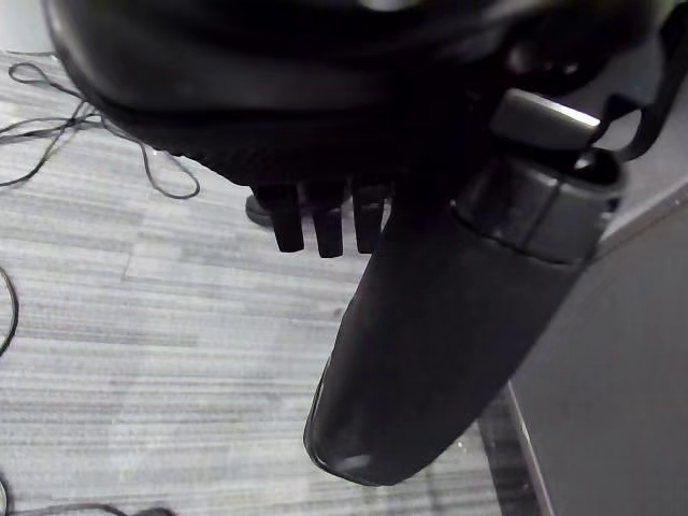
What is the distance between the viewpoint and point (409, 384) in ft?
0.27

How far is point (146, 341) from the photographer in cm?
54.0

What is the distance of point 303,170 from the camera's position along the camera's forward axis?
0.07 meters

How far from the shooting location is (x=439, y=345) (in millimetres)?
73

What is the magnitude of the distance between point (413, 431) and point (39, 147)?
919mm

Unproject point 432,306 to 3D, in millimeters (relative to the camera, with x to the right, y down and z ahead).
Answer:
(16, 8, 69)

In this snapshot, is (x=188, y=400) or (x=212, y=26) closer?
(x=212, y=26)

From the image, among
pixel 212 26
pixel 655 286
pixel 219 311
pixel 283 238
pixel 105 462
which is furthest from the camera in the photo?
pixel 219 311

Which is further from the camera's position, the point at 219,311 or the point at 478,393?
the point at 219,311

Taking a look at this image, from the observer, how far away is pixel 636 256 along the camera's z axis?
31.2 cm

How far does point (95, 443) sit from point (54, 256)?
32.7 centimetres

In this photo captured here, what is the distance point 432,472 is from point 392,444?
2.021 feet

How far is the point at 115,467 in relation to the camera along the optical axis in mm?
443

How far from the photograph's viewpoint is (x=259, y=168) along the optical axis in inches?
2.75

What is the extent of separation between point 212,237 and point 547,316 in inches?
28.33

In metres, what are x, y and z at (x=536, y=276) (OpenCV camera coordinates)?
(0.033, 0.001, 0.061)

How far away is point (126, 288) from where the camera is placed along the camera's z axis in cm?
57.2

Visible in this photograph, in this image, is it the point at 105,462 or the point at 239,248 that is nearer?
the point at 105,462

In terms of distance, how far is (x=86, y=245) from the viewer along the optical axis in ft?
1.92

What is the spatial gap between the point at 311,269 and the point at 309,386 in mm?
262

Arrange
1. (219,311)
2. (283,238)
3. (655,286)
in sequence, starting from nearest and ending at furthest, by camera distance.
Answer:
(283,238) → (655,286) → (219,311)

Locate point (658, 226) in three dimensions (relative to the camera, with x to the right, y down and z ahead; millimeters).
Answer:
(276, -42, 299)

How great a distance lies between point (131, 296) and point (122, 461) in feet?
0.86
